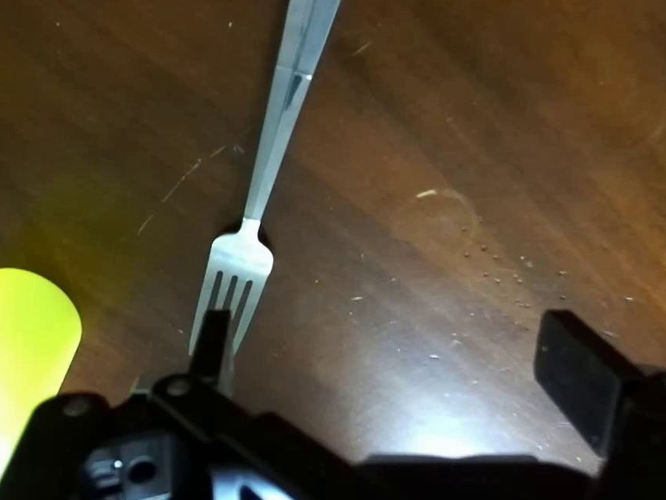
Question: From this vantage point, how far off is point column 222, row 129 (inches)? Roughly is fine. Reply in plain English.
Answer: Point column 222, row 129 appears at a camera distance of 9 in.

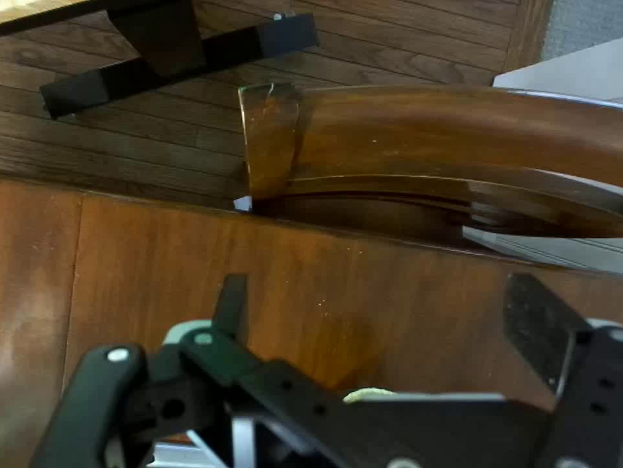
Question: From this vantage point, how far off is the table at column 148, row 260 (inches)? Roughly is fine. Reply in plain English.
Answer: The table at column 148, row 260 appears at a camera distance of 18 in.

